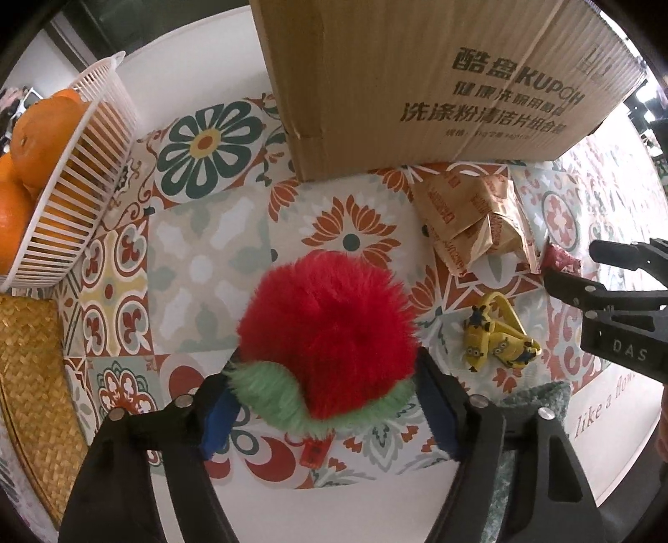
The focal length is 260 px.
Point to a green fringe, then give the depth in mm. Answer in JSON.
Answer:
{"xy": [275, 394], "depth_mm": 74}

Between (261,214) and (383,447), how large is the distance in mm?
161

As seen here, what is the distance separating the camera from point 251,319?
90 mm

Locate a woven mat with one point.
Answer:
(34, 384)

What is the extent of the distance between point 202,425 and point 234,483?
0.383ft

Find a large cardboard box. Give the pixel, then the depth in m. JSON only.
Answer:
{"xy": [418, 75], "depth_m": 0.070}

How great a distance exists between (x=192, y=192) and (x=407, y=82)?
15.0 centimetres

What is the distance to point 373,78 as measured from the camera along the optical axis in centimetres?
7.1

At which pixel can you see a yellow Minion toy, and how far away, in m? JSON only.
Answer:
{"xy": [497, 338], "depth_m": 0.119}

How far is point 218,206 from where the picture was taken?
15.0cm

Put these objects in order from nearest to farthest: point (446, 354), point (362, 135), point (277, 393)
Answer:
point (277, 393)
point (362, 135)
point (446, 354)

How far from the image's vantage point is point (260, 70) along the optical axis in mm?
169

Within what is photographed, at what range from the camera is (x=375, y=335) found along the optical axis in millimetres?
82

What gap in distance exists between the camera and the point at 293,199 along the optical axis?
15.0cm

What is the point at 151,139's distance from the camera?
161mm

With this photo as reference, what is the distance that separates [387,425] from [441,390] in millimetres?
73

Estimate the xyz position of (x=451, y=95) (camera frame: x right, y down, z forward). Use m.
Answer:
(0.053, -0.084, 0.082)

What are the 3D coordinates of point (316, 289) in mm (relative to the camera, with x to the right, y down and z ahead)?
(-5, 2, 84)

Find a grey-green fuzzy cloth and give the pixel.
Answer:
(535, 401)

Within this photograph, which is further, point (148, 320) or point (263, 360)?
point (148, 320)

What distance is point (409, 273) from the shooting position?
0.144 m

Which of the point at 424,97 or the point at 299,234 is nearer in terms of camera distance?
the point at 424,97
